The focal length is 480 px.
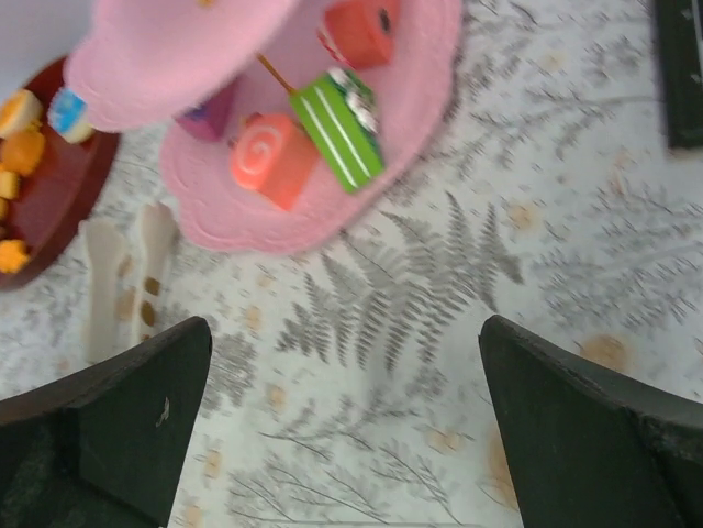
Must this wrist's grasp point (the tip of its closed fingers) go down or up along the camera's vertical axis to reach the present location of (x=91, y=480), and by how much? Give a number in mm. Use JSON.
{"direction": "down", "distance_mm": 17}

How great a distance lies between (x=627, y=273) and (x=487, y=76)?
0.147 metres

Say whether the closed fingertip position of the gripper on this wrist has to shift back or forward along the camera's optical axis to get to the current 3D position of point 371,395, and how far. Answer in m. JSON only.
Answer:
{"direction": "forward", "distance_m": 0.113}

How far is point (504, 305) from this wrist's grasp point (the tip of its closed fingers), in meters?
0.122

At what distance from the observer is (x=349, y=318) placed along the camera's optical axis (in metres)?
0.285

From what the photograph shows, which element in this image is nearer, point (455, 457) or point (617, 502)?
point (617, 502)

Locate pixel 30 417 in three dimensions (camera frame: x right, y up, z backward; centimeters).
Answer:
(-4.9, -2.3, -7.1)

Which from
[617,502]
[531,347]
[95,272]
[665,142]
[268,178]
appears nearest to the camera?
[617,502]

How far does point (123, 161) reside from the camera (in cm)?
47.5

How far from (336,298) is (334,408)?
0.215ft

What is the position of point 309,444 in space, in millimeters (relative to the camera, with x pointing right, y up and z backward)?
(-24, -104, -272)

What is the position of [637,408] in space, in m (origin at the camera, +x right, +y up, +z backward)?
(0.046, -0.023, -0.076)

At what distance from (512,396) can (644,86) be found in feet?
0.669

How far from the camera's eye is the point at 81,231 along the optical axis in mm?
472

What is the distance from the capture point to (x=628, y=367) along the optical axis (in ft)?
0.677

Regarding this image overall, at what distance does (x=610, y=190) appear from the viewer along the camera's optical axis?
234mm

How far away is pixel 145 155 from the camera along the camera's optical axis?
0.458 metres

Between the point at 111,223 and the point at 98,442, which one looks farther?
the point at 111,223

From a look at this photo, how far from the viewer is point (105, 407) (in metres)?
0.086

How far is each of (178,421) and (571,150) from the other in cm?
22.9

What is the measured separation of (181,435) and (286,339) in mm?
180

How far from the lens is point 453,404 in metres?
0.239

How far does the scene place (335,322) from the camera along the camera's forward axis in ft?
0.948

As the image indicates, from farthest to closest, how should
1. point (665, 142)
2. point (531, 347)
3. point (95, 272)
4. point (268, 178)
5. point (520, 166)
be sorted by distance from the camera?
1. point (95, 272)
2. point (268, 178)
3. point (520, 166)
4. point (665, 142)
5. point (531, 347)

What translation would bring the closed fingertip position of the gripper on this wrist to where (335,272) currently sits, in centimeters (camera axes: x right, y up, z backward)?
(-0.8, 1.5, -15.2)

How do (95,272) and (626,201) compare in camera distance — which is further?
(95,272)

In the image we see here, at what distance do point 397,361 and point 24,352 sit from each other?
1.304ft
